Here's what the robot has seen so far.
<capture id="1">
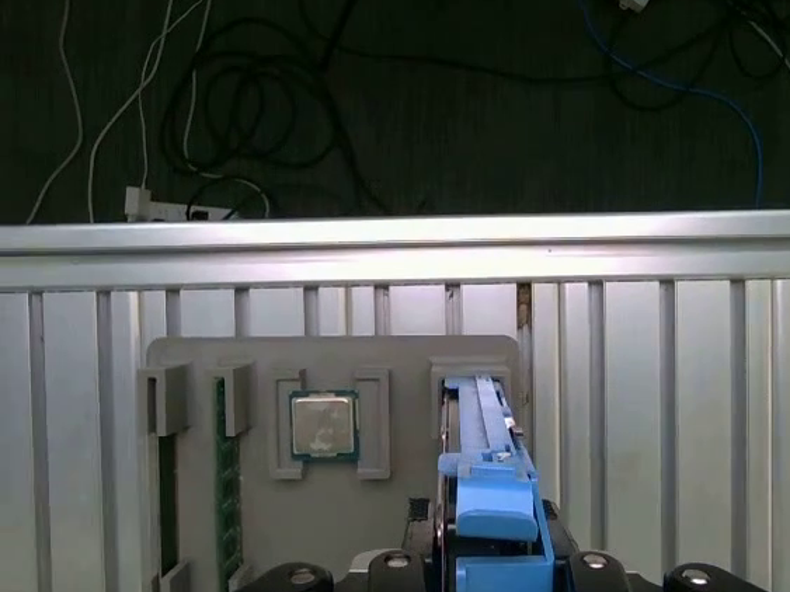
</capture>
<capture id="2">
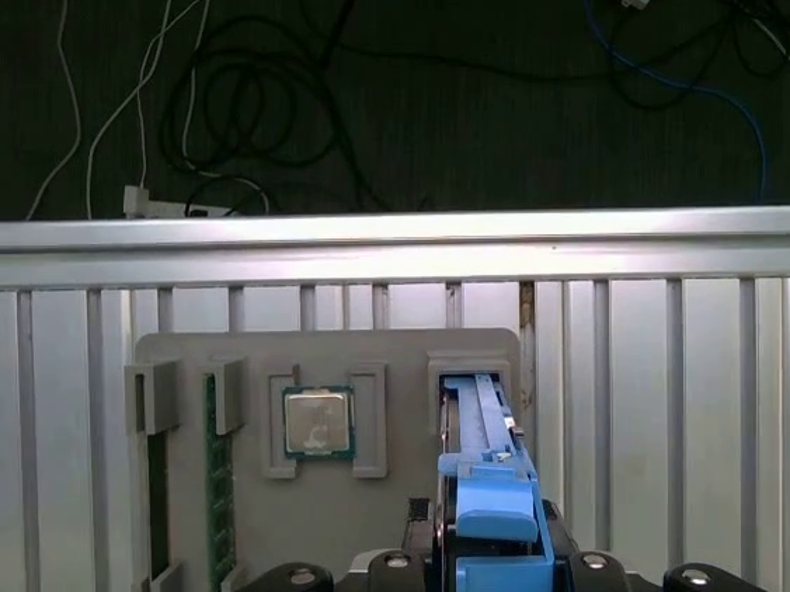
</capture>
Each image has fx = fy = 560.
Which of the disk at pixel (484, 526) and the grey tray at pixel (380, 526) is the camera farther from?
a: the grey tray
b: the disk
a
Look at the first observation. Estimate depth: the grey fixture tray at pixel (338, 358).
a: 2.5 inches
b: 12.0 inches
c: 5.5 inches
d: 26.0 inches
b
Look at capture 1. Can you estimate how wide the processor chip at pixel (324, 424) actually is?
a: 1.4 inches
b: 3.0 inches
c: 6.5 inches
a
